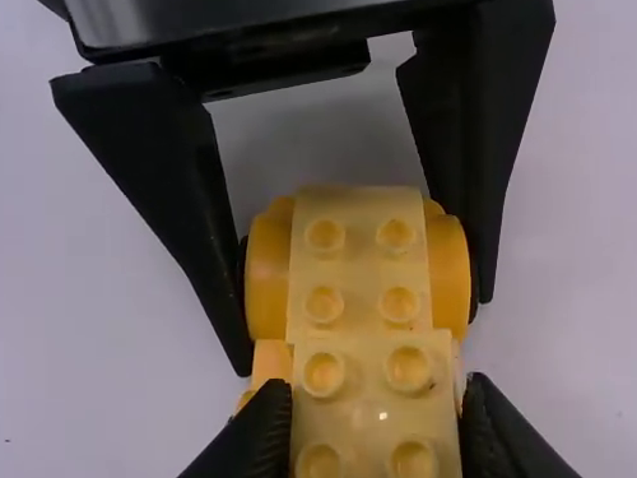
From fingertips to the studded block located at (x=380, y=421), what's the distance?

Close to 0.010 metres.

